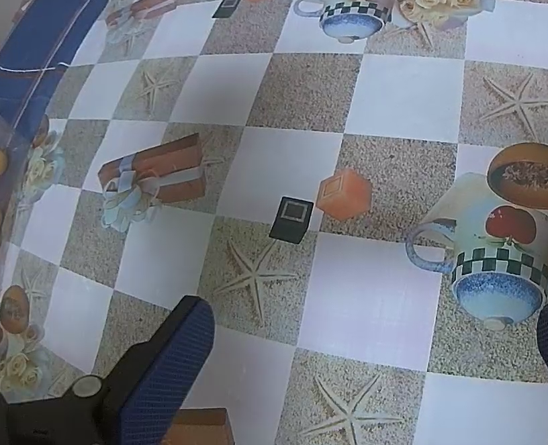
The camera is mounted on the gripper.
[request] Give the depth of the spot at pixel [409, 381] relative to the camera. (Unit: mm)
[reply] 180 millimetres
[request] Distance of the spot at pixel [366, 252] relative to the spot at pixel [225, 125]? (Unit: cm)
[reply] 12.9 centimetres
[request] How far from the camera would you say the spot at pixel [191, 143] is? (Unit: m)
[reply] 0.276 metres
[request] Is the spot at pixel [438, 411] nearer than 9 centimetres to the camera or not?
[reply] No
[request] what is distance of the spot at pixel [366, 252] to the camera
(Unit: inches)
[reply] 8.2 inches
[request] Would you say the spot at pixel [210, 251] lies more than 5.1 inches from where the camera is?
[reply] Yes
